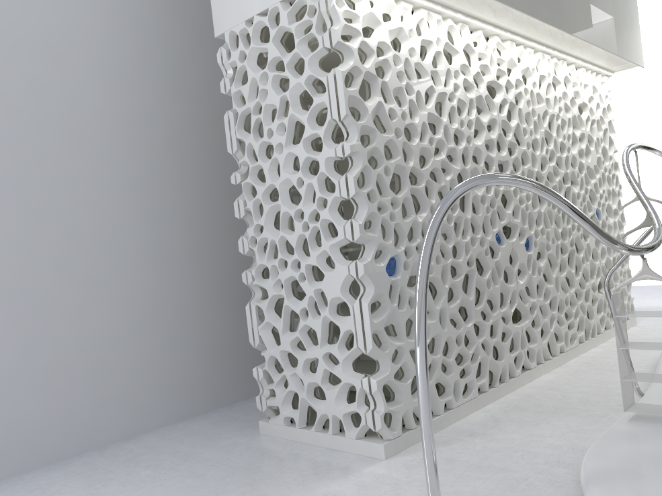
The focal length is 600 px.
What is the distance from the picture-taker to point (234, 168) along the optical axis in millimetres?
5949

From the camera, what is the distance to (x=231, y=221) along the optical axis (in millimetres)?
5874

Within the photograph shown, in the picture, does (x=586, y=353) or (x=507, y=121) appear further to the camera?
(x=586, y=353)

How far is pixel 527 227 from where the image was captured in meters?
5.47

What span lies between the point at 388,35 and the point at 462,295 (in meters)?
2.00

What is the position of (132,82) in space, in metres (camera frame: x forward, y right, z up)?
(5.23, -1.74, 1.45)

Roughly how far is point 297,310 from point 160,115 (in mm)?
2399

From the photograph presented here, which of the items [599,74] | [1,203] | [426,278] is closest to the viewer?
[426,278]

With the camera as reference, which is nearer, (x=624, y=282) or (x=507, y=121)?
(x=624, y=282)

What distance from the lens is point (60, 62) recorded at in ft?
15.7

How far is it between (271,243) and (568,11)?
11.8 feet

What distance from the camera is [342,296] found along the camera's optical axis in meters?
3.93

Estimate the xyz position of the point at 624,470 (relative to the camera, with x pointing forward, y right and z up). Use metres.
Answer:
(2.87, 1.42, -1.08)

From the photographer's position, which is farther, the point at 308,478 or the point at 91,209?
the point at 91,209

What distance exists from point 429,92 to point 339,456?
2.73 meters

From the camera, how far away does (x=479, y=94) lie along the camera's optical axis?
198 inches

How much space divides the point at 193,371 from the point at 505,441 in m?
2.86

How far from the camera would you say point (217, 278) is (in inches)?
224

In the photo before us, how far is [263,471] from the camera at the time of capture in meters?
3.83

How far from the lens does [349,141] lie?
3.82 metres

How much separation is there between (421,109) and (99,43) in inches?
109

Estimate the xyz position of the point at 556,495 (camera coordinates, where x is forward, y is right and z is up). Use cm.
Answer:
(302, 115, -126)

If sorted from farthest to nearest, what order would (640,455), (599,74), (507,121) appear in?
(599,74)
(507,121)
(640,455)
